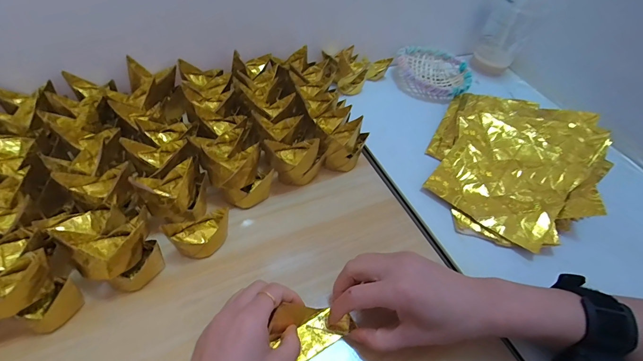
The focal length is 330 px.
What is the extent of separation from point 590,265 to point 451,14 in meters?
0.482

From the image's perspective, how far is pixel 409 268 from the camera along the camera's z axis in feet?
0.865

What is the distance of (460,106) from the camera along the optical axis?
50.0 cm

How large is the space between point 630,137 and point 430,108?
15.13 inches

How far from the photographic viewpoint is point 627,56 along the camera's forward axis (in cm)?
40.6

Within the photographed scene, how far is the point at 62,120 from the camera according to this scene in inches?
13.67

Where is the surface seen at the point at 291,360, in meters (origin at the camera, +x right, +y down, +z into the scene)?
(-0.022, 0.134, 0.247)

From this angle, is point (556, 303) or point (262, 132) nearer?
point (556, 303)

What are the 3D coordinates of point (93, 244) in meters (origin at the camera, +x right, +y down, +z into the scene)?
(-0.188, 0.053, 0.273)

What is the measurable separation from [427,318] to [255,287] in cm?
13.8

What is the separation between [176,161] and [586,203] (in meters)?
0.451

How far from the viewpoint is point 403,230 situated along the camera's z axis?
0.377 meters

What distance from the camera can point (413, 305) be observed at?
25.0cm

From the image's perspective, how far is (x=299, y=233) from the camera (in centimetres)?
36.2

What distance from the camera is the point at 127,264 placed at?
279mm

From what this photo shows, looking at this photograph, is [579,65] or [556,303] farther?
[579,65]

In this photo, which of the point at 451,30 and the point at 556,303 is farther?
the point at 451,30

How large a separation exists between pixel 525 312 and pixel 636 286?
0.248 metres

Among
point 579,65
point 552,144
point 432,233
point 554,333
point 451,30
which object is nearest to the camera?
point 554,333

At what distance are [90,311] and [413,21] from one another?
72.0cm

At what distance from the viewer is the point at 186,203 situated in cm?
32.7

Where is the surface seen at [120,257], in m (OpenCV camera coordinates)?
(-0.163, 0.063, 0.269)

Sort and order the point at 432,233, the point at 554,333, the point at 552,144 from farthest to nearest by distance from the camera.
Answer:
1. the point at 552,144
2. the point at 432,233
3. the point at 554,333
